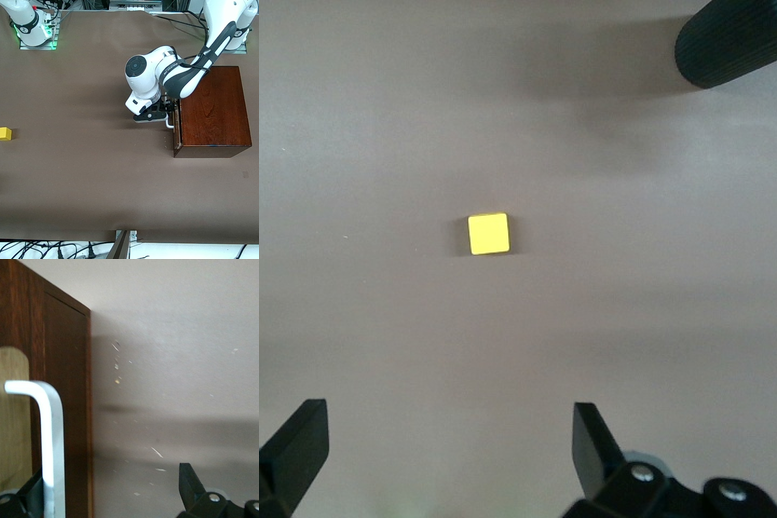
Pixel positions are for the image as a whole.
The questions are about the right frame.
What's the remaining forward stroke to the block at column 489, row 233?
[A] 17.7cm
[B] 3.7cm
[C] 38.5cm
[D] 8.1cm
[C]
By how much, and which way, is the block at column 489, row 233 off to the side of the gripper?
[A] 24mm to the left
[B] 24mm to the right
[B]
